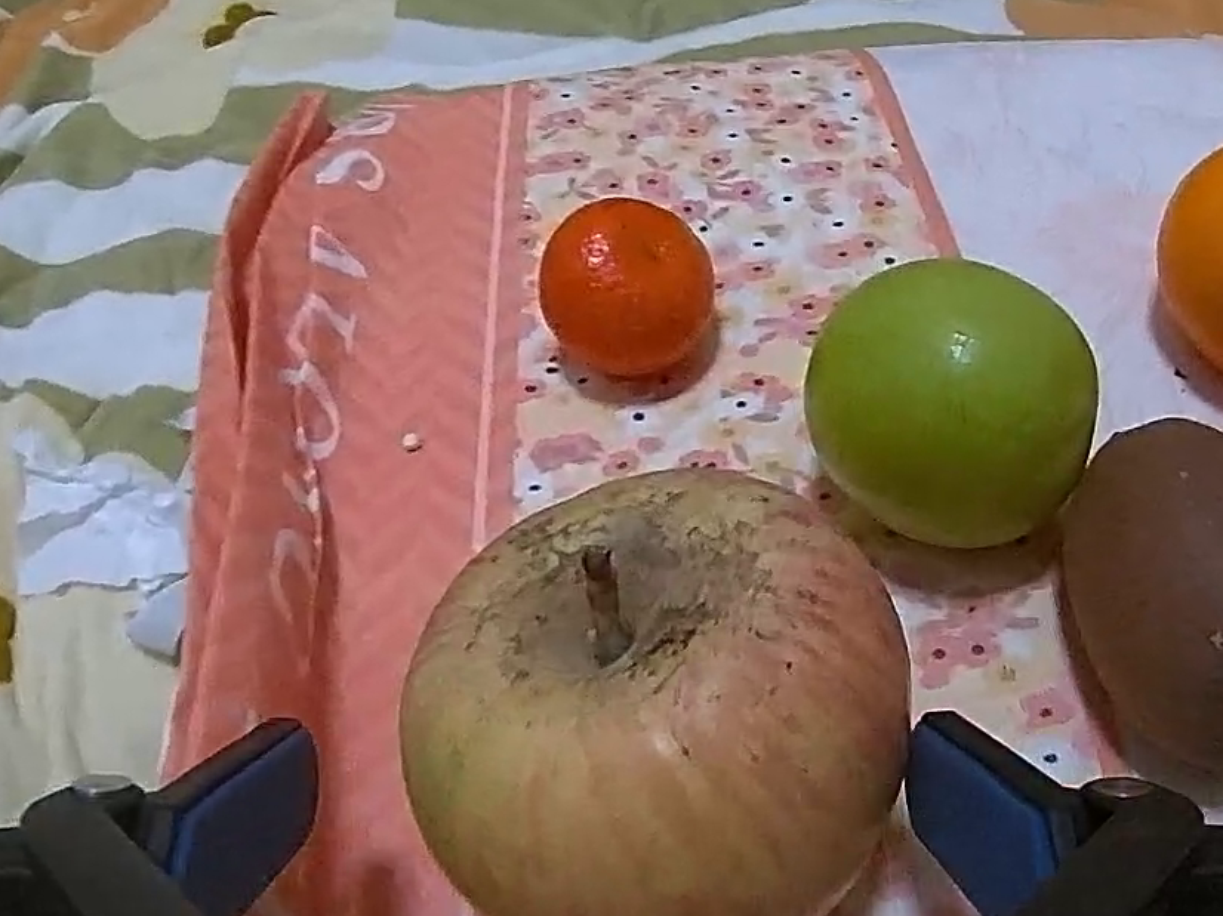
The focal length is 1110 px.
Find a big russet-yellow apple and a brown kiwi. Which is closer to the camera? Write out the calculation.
Big russet-yellow apple: pixel (652, 727), depth ≈ 12.3 cm
Brown kiwi: pixel (1186, 594), depth ≈ 15.9 cm
Compare the depths: 12.3 < 15.9
Closer: big russet-yellow apple
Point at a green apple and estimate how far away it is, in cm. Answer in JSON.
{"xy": [948, 403], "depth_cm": 18.1}
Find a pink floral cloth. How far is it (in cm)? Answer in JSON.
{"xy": [364, 403], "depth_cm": 25.4}
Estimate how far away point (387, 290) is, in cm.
27.8
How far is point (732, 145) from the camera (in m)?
0.301
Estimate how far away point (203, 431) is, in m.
0.200
